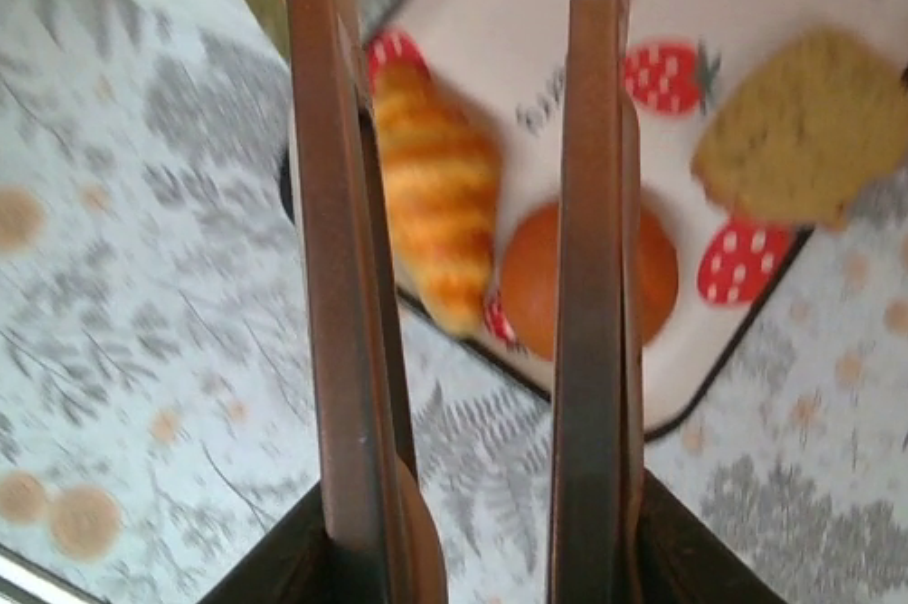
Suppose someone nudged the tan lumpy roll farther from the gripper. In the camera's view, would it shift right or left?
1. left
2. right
2.
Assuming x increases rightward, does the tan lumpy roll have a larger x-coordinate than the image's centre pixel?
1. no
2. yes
2.
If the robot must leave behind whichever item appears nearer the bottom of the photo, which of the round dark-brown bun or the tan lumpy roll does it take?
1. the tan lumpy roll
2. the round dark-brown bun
1.
